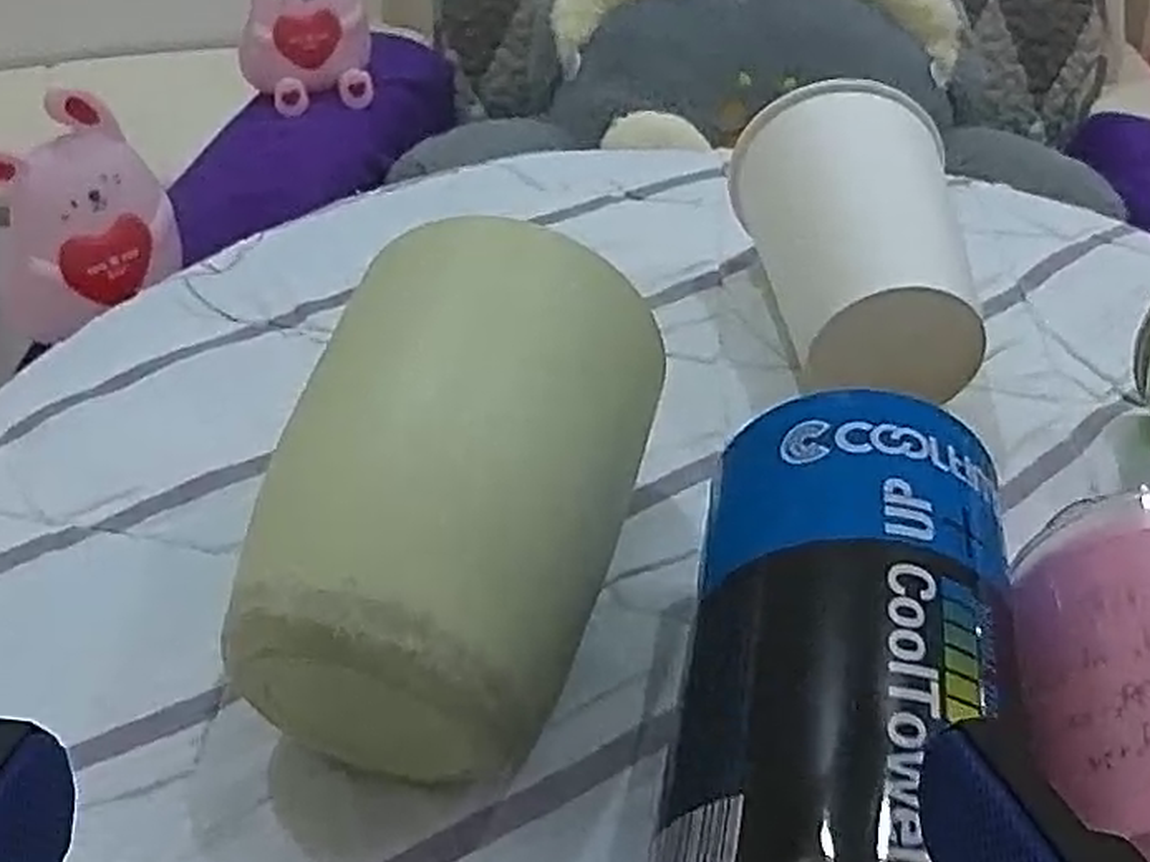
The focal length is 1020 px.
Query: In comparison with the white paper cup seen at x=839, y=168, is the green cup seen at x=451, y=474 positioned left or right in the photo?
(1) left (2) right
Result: 1
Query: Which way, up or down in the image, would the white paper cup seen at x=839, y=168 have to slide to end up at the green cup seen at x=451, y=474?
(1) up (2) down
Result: 2
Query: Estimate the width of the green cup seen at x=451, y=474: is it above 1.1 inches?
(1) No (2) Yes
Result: 2
